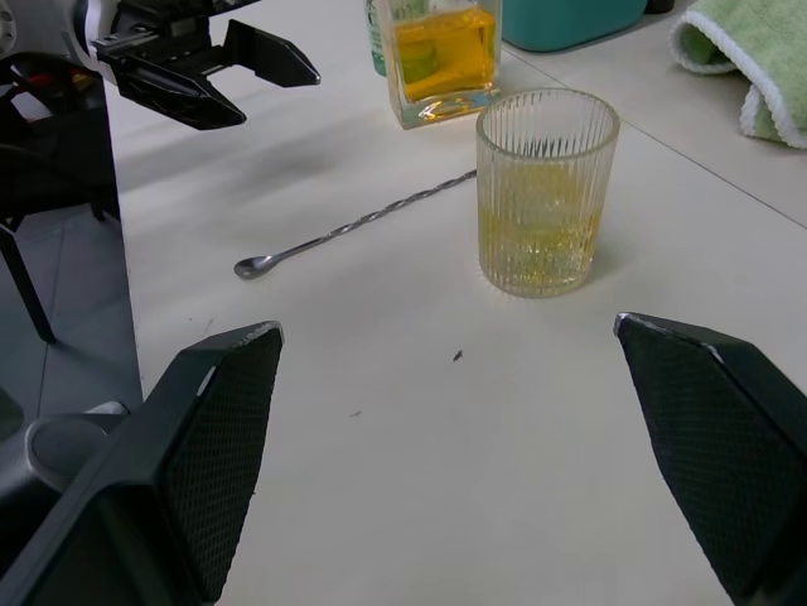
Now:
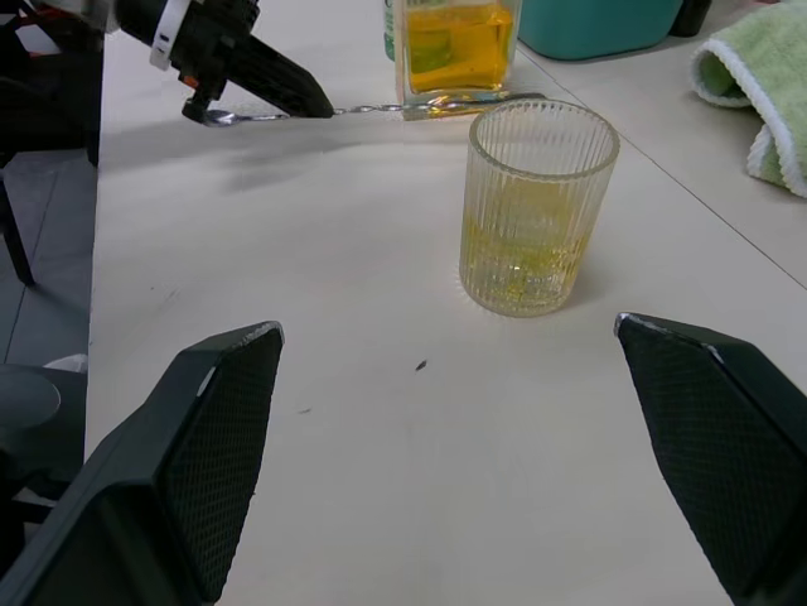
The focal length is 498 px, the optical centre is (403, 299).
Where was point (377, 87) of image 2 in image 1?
[371, 103]
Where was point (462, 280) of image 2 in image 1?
[483, 272]
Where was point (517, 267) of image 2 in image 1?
[537, 250]
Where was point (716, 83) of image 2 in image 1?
[699, 53]
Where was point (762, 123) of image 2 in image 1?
[749, 83]
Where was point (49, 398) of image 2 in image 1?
[98, 441]
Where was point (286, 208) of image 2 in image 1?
[305, 227]
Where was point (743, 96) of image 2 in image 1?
[727, 61]
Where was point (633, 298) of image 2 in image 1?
[651, 266]
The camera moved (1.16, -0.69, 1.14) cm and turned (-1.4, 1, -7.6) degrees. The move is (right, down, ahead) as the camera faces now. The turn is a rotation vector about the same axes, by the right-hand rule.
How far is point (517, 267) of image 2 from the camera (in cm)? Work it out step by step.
Match in image 1: (537, 250)
Lens distortion: small
Corrected for the turn = (537, 250) rotated by (1.4, -1, 7.6) degrees = (534, 256)
Parallax in x = 534 - 517 = 17 px
Pixels from centre = 534 - 403 = 131 px
Depth = (focal length * move right - pixels from centre * move ahead) / parallax = (498 * 1.16 - 131 * 1.14) / 17 = (577.68 - 149.34) / 17 = 428.34 / 17 = 25.2 cm
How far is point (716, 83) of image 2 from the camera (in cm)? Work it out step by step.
Match in image 1: (699, 53)
Lens distortion: small
Corrected for the turn = (699, 53) rotated by (1.4, -1, 7.6) degrees = (721, 81)
Parallax in x = 721 - 716 = 5 px, too small to triangulate
Depth ≈ 39.8 cm
